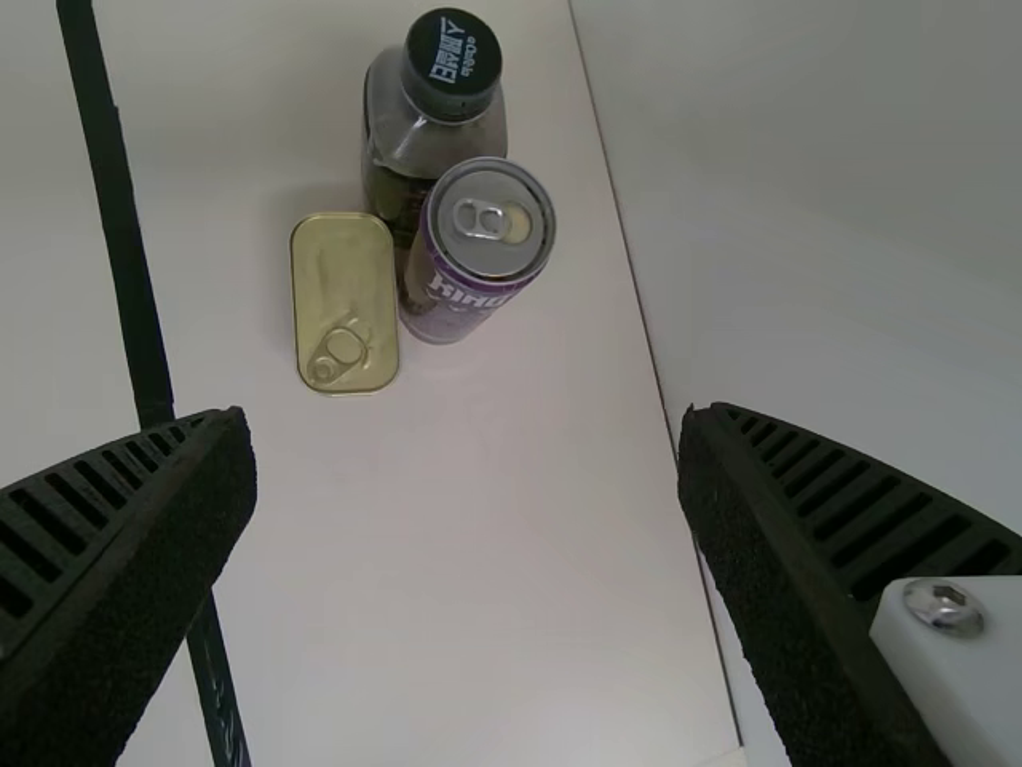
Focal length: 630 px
**Question:** hey, quick one: which side does the round-cornered gold tin near 342,251 need to scoot toward to be centred horizontally in the picture?
**Answer:** right

**Question:** Is the round-cornered gold tin near 342,251 wider than a width of 3 cm?
**Answer:** yes

